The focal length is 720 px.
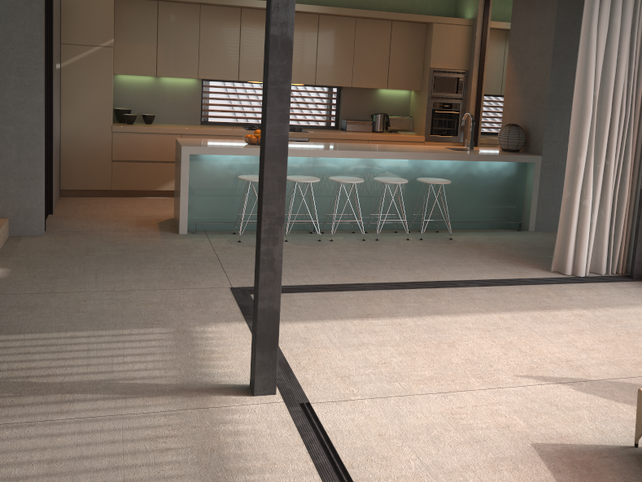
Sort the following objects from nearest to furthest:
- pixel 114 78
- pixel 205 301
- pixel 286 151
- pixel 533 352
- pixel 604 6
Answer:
pixel 286 151 → pixel 533 352 → pixel 205 301 → pixel 604 6 → pixel 114 78

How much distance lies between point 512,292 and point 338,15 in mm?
5105

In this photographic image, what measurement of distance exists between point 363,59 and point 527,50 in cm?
231

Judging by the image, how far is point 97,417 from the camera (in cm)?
360

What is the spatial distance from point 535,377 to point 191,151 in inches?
165

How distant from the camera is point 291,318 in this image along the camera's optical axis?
16.9ft

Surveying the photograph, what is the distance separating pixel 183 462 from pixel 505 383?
1.96 metres

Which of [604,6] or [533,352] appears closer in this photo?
[533,352]

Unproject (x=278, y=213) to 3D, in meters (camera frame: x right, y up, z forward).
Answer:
(-0.22, 0.14, 3.69)

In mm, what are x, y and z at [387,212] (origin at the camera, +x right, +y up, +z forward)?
(705, 307, 7574)

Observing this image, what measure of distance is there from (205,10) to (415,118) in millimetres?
3340

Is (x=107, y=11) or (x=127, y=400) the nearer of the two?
(x=127, y=400)

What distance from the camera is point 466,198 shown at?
832cm

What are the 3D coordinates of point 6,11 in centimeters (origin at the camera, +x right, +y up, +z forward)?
(-286, 208, 646)

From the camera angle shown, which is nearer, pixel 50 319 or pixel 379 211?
pixel 50 319

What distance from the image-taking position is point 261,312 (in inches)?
149

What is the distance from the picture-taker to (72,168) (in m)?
8.89

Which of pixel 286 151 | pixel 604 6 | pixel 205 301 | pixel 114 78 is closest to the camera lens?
pixel 286 151

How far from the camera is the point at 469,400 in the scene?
4021 mm

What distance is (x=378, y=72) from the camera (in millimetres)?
9850

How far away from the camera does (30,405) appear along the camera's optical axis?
3.68 meters

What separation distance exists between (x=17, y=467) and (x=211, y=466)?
2.62 ft

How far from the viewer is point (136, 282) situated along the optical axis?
18.8ft
